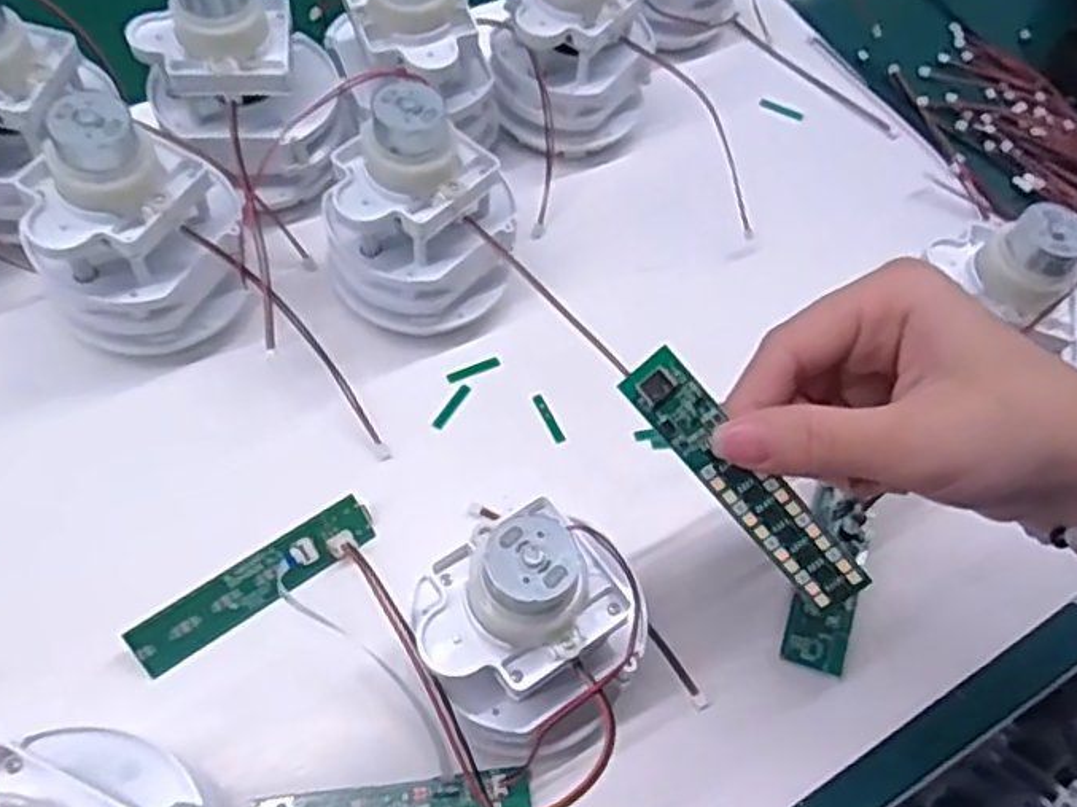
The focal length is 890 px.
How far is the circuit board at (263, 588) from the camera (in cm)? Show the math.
Edges: (135, 659), (370, 514)
Real size ≈ 9.0 cm
Apparent size = √((370 − 135)² + (659 − 514)²) = 276 px
Distance from the camera = focal length × real size ÷ apparent size = 890 × 9.0 ÷ 276 = 29.0 cm
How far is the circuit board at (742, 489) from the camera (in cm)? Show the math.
Edges: (640, 365), (848, 599)
Real size ≈ 8.5 cm
Apparent size = √((848 − 640)² + (599 − 365)²) = 313 px
Distance from the camera = focal length × real size ÷ apparent size = 890 × 8.5 ÷ 313 = 24.2 cm
